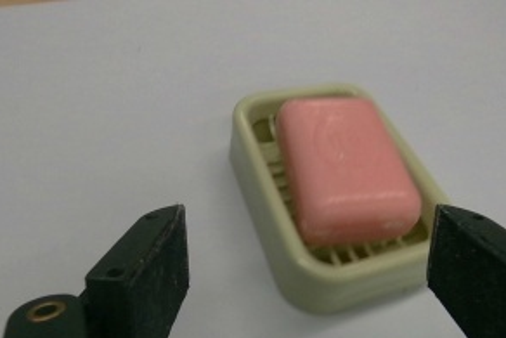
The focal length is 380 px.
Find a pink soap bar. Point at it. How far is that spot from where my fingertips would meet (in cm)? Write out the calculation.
Where the fingertips would meet: at (300, 233), depth ≈ 11.4 cm
Pink soap bar: at (354, 191), depth ≈ 16.4 cm
Ahead = object depth − fingertip depth = 16.4 − 11.4 = 5.0 cm
Right of the fingertips ≈ 2.8 cm
Down from the fingertips ≈ -1.5 cm
Straight-line distance = √(ahead² + right² + down²) = √(5.0² + 2.8² + (-1.5)²) = 5.9 cm
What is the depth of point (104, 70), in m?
0.267
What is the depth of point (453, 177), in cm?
23.2
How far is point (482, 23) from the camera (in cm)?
35.2
